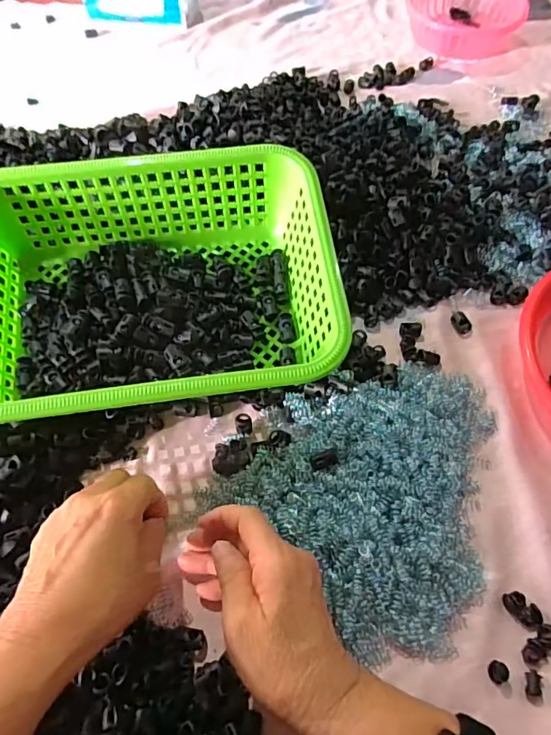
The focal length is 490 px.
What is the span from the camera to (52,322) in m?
0.44

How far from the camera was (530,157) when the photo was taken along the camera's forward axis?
0.57 m

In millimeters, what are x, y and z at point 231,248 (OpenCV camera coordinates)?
(-43, -115, 484)

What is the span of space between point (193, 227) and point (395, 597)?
0.36 metres

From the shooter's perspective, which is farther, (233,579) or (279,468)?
(279,468)

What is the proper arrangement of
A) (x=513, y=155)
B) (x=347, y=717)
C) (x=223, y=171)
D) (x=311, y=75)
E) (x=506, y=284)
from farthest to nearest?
(x=311, y=75) → (x=513, y=155) → (x=506, y=284) → (x=223, y=171) → (x=347, y=717)

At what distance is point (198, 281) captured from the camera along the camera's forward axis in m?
0.45

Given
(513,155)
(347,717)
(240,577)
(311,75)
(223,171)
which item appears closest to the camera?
(347,717)

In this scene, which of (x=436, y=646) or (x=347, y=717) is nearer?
(x=347, y=717)

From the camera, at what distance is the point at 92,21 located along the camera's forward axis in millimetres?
842

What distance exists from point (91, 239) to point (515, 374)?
16.07 inches

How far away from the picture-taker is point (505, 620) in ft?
1.04

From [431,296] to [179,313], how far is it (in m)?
0.24

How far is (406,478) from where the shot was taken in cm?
35.3

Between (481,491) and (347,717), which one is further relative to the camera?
(481,491)

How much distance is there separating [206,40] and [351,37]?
22.9 centimetres

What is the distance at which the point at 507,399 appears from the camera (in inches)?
16.08

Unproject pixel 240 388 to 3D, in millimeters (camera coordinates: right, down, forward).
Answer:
(-26, 16, 369)

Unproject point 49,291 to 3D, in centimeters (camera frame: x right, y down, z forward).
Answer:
(-20.2, -6.7, 44.6)

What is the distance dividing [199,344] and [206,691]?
25.3 cm

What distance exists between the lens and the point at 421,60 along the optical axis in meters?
0.73

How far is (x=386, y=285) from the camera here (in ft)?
1.57

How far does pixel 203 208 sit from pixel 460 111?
0.42 meters
